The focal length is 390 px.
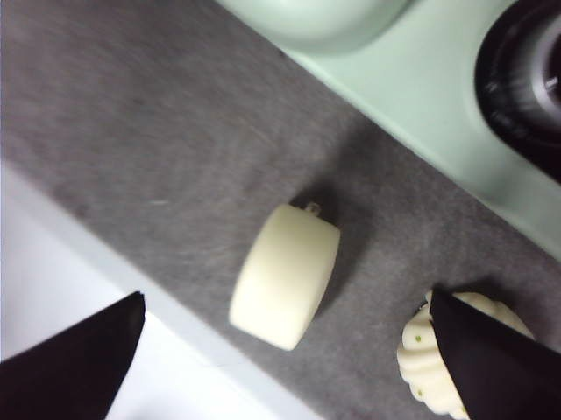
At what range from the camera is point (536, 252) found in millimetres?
175

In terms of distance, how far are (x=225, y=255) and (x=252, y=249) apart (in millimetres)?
45

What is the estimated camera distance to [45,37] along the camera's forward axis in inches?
8.19

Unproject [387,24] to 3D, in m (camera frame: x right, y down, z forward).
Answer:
(0.029, -0.054, 0.115)

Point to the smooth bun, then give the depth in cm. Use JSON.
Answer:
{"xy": [287, 275], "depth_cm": 16.2}

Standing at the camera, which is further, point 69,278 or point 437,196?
point 69,278

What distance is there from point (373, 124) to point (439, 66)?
0.061 metres

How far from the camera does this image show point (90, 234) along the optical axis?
0.746 ft

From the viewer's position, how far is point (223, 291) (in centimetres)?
21.5

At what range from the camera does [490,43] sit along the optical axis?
0.371ft

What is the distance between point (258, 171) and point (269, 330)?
76 millimetres

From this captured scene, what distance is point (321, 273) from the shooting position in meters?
0.162

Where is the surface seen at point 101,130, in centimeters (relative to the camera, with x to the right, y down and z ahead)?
(-9.9, -4.2, 21.1)

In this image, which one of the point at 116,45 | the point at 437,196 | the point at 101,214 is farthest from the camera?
the point at 101,214

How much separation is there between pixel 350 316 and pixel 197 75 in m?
0.142

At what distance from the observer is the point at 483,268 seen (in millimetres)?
182

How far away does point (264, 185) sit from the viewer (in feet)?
0.647

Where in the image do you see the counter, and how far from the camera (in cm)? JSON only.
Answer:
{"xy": [159, 131], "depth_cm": 20.4}

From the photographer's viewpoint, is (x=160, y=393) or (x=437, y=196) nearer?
(x=437, y=196)
